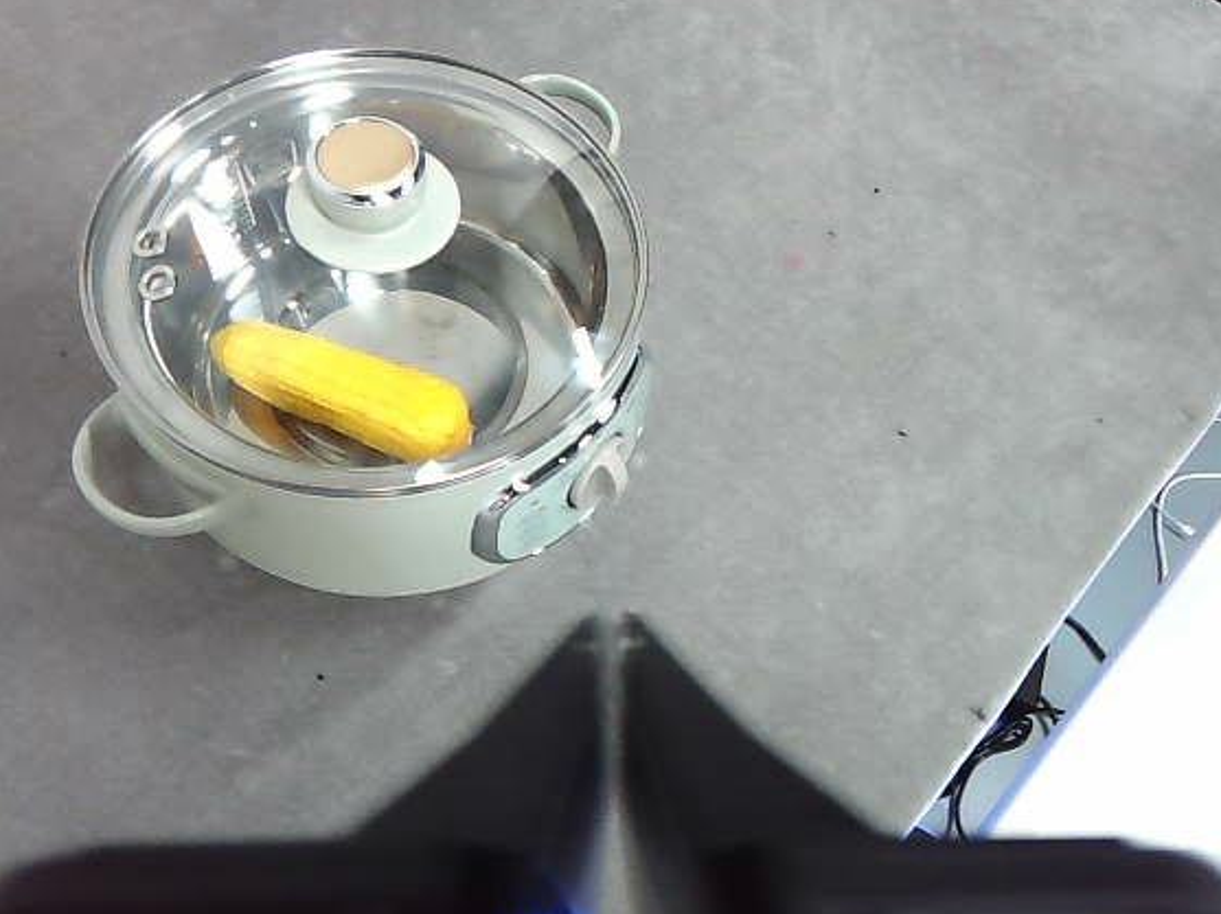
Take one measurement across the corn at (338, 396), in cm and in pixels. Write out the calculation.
Real size ≈ 3.8 cm
Endpoints: (328, 429), (354, 350)
Apparent size = √((354 - 328)² + (429 - 350)²) = 83 px
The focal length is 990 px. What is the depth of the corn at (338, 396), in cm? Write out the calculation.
Depth = focal length · real size / apparent size = 990 · 3.8 / 83 = 45.3 cm
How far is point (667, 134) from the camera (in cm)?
66.9
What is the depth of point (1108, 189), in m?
0.68
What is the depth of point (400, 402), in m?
0.43
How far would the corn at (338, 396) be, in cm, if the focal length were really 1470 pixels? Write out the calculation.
Depth = focal length · real size / apparent size = 1470 · 3.8 / 83 = 67.3 cm
